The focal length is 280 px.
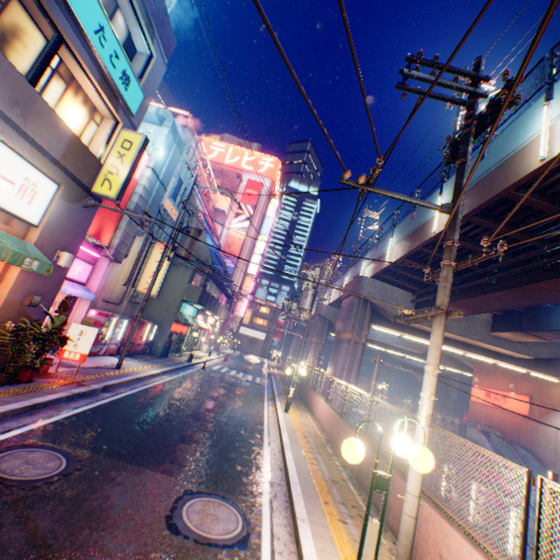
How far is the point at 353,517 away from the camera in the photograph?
5.66 metres

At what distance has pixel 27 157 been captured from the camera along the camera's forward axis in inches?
266

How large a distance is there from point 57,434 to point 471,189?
14.3 meters

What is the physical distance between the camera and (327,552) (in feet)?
14.4

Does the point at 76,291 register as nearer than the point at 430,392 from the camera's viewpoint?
No

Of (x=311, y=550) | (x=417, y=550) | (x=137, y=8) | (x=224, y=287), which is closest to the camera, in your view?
(x=311, y=550)

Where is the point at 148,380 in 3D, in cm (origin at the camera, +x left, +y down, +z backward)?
(594, 452, -1263)

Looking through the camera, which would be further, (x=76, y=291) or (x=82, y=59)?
(x=76, y=291)

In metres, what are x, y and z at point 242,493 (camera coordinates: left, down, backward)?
(0.77, 4.39, -5.77)

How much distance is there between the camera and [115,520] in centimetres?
406

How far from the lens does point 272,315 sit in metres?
66.5

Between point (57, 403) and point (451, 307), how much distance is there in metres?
18.4

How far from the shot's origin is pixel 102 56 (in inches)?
307

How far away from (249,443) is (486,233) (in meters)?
12.0

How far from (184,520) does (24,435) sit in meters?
3.73

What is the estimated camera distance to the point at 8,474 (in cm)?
434

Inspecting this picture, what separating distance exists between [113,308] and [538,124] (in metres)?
18.9

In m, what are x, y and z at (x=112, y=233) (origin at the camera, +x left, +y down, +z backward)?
(7.77, -2.17, -12.98)

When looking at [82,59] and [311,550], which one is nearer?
[311,550]

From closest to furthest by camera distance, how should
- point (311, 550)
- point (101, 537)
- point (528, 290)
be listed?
point (101, 537), point (311, 550), point (528, 290)

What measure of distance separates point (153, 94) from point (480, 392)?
117ft

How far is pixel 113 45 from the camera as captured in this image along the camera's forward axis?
8039 mm

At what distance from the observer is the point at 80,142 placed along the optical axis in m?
8.00
